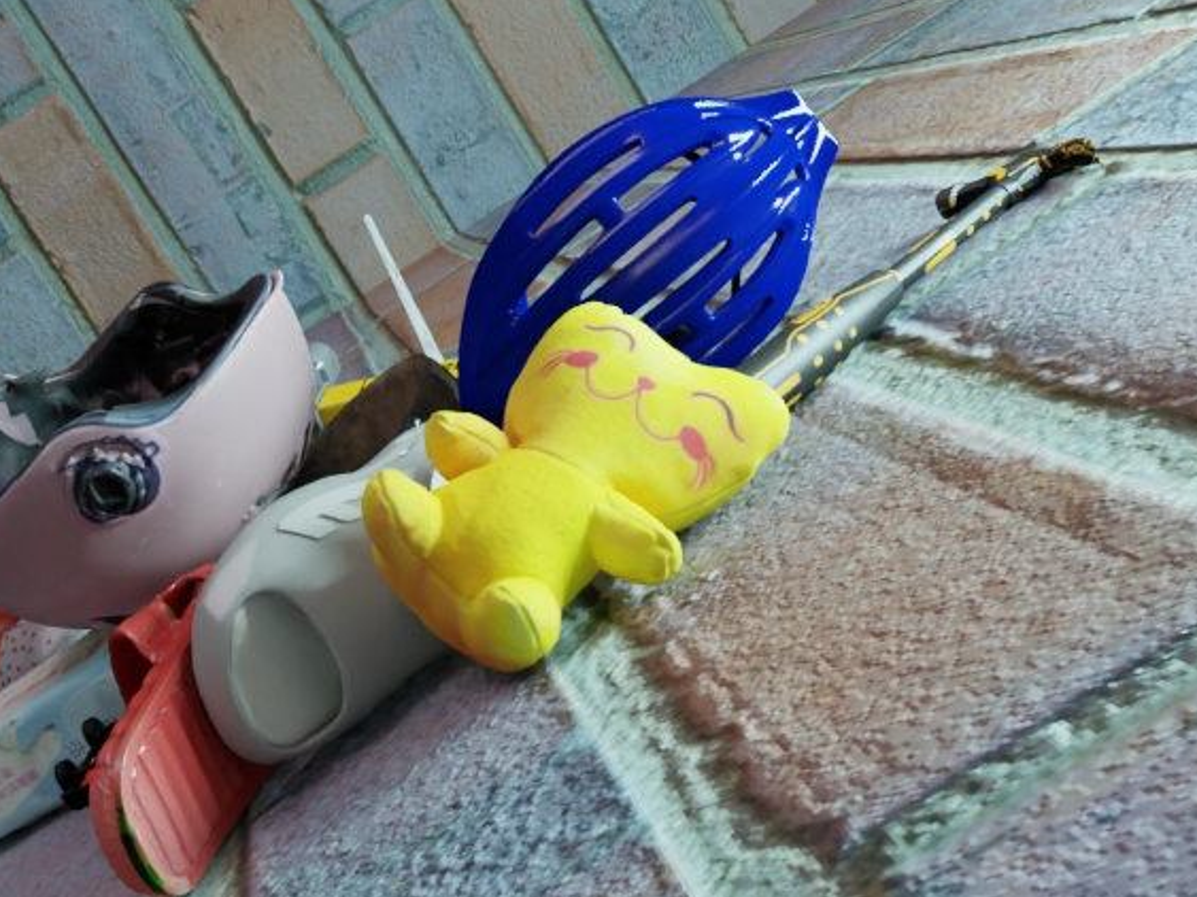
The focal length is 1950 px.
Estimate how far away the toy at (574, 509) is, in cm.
88.5
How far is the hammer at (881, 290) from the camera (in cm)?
102.8
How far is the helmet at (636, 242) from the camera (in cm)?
109.4
